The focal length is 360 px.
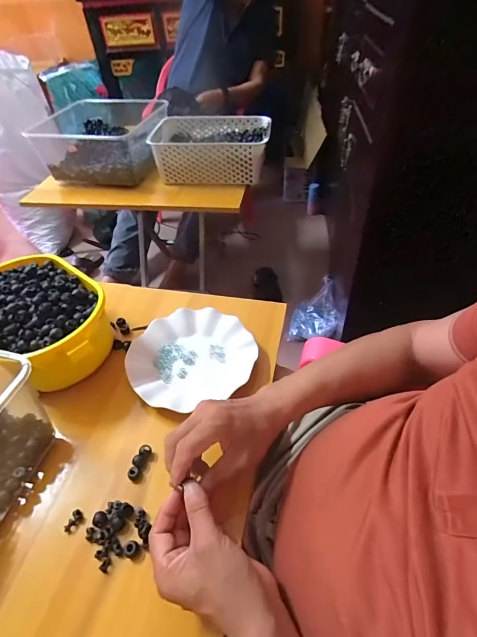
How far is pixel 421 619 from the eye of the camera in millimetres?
223

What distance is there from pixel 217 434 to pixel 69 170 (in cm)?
95.1

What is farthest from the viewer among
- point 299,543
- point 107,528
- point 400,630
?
point 107,528

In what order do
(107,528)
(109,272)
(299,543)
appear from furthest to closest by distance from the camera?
(109,272) > (107,528) > (299,543)

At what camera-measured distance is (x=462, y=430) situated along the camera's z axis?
27.1 cm

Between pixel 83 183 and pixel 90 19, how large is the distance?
1.154 metres

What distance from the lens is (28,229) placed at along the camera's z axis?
64.99 inches

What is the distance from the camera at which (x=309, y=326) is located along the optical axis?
115.4 centimetres

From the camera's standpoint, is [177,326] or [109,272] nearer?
[177,326]

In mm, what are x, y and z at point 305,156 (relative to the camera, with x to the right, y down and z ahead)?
(318, -770, 1693)

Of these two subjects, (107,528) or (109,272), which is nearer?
(107,528)

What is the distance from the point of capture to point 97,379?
0.550 meters

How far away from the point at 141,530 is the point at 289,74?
1.597 m

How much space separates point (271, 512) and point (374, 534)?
0.566 feet

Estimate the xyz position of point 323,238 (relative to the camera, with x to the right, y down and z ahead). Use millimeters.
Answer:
(404, -379, 1692)

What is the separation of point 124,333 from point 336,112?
146.8cm

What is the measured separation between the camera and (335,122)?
1591 millimetres

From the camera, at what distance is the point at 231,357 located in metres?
0.532

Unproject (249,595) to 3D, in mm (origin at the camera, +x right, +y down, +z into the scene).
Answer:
(9, 219, 283)

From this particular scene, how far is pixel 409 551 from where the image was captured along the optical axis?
252 millimetres

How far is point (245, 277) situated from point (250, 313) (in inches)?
41.89

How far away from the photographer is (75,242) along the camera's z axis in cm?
171.8

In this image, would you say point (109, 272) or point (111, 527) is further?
point (109, 272)
